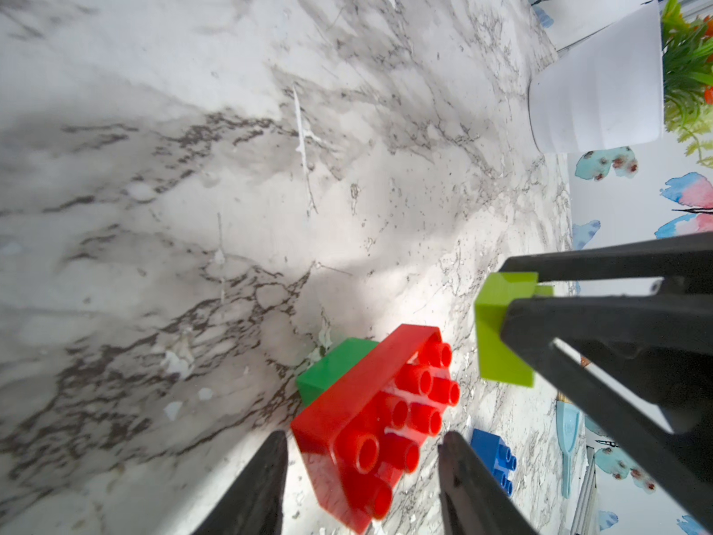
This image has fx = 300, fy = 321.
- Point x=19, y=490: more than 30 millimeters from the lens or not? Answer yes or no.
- Yes.
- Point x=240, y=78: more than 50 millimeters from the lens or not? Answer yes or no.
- Yes.
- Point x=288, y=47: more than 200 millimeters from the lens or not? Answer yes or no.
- No.
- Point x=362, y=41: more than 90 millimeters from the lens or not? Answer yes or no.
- Yes.
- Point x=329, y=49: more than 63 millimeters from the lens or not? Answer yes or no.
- Yes.
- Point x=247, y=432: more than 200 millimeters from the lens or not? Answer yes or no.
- No.
